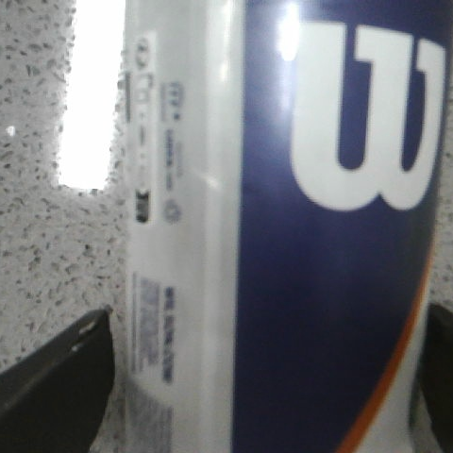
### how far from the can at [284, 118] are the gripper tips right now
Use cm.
6.4 cm

